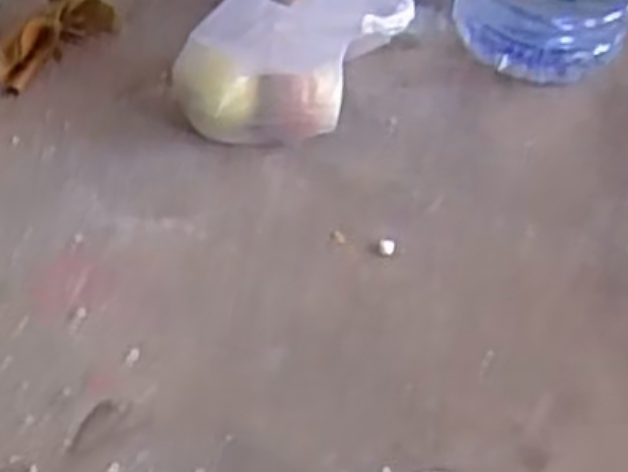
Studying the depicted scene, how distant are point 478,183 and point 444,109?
127 millimetres

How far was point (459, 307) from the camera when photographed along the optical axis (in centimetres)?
112.9

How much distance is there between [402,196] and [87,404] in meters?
0.396

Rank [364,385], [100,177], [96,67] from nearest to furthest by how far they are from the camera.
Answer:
1. [364,385]
2. [100,177]
3. [96,67]

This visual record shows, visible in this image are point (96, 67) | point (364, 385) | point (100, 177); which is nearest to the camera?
point (364, 385)

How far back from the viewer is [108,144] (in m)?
1.230

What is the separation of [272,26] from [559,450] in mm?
464

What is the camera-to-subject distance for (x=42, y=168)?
3.951 feet

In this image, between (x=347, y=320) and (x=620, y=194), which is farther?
(x=620, y=194)

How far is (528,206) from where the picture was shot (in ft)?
3.978

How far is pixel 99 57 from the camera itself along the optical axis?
4.340 ft

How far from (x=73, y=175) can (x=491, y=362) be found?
18.27 inches

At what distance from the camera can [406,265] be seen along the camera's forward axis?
45.50 inches

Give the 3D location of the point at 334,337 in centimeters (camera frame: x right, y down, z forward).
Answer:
(1.9, 9.2, 108.0)

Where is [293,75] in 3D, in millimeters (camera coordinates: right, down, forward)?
(-21, -163, 1167)

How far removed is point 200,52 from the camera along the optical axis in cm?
116.7

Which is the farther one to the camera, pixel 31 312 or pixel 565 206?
pixel 565 206

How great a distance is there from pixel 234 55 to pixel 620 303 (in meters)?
0.448

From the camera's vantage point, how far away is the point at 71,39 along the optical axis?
1.330 meters

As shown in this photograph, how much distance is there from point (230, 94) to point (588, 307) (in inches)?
16.20

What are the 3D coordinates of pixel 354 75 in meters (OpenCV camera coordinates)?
(0.047, -0.187, 1.348)

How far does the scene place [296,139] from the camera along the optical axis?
4.064 ft

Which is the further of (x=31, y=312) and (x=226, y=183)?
(x=226, y=183)
